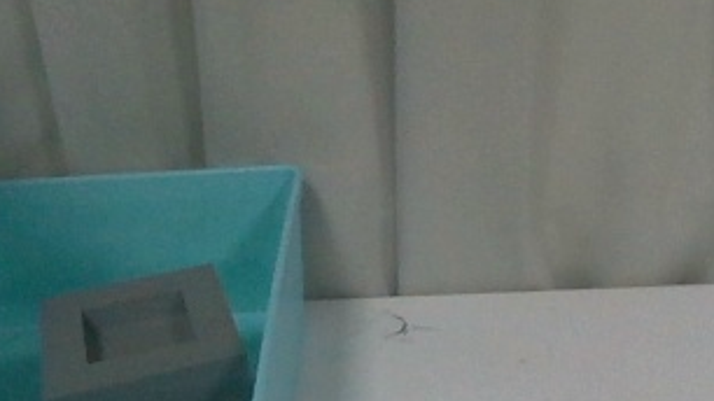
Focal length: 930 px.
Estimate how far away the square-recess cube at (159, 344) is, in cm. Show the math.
True span ≈ 9.1 cm
Edges: (42, 355), (239, 337)
Apparent span = √((239 − 42)² + (355 − 337)²) = 198 px
Distance = focal length × true span ÷ apparent span = 930 × 9.1 ÷ 198 = 42.7 cm
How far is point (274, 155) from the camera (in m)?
0.556
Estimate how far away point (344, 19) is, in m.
0.514
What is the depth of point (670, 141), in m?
0.569
